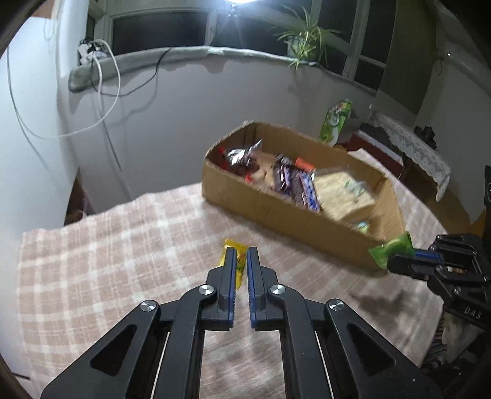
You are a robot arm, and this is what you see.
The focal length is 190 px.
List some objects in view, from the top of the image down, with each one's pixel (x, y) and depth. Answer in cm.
purple snack bar: [282, 173], 26.2 cm
purple snack bar: [298, 194], 20.8 cm
purple snack bar: [312, 203], 20.2 cm
cardboard box: [271, 210], 19.2 cm

